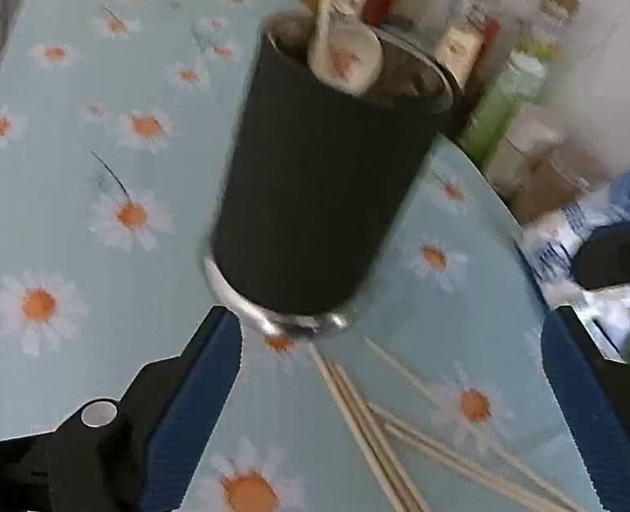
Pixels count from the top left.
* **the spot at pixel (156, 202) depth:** 35 centimetres
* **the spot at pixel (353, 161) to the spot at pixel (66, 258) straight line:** 20 centimetres
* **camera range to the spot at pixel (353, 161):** 23 centimetres
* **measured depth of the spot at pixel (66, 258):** 30 centimetres
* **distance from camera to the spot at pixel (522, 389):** 33 centimetres
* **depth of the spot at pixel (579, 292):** 37 centimetres
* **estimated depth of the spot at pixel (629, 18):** 37 centimetres
